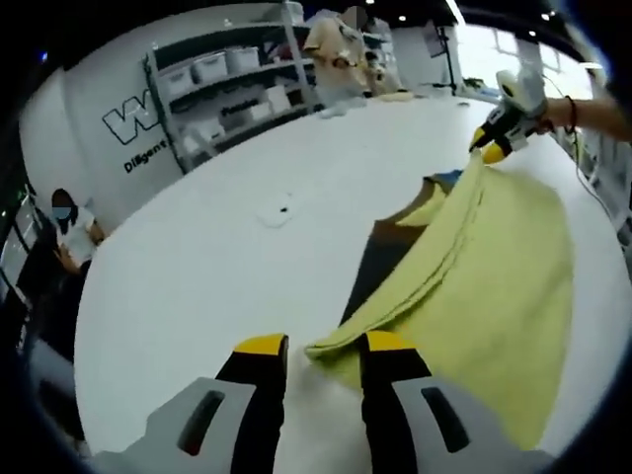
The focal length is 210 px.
(1) What is the distance between the camera and the dark template at 380,257?
Solution: Approx. 17.3cm.
(2) What is the distance between the camera and the white table at 198,257?
Solution: Approx. 23.2cm.
(3) What is the distance between the camera and the pale yellow garment at 495,268?
Solution: Approx. 12.7cm.
(4) What is the distance between the camera and the surface at 196,341?
Solution: Approx. 14.3cm.
(5) What is the distance between the camera and the surface at 244,161?
Solution: Approx. 50.5cm.
(6) What is the distance between the camera and the surface at 408,328?
Solution: Approx. 11.4cm.
(7) Compare the depth of the surface at 324,165 and the surface at 389,331; which is closer to the camera?
Solution: The surface at 389,331.
(8) From where this photo was taken, how far away is the surface at 397,233?
Solution: Approx. 18.8cm.
